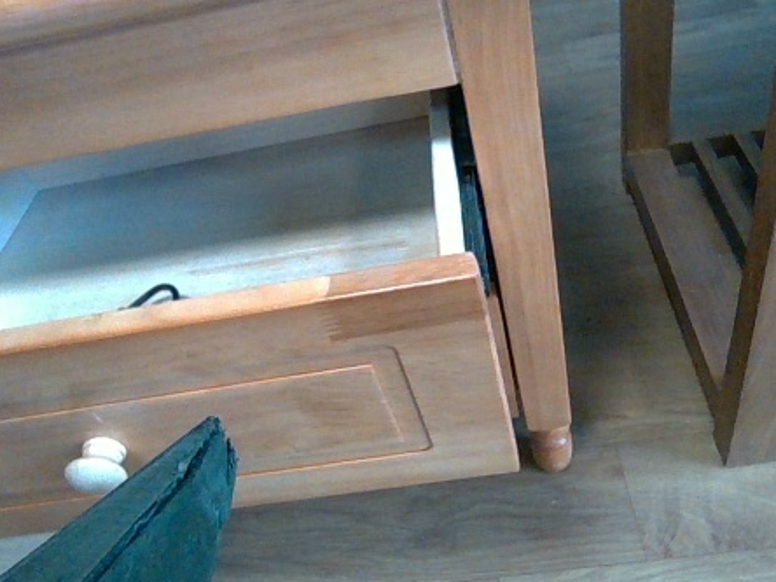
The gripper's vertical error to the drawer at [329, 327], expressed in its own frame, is 0.081 metres down.
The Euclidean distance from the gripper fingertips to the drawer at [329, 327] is 0.176 metres.
